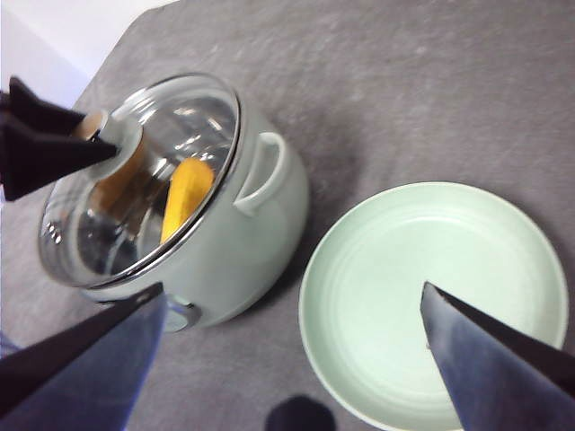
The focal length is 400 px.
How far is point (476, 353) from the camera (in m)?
0.095
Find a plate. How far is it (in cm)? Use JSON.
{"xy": [452, 235], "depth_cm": 34.2}
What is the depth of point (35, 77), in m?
1.075
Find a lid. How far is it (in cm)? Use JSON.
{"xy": [102, 220], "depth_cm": 43.7}
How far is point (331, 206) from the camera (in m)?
0.433
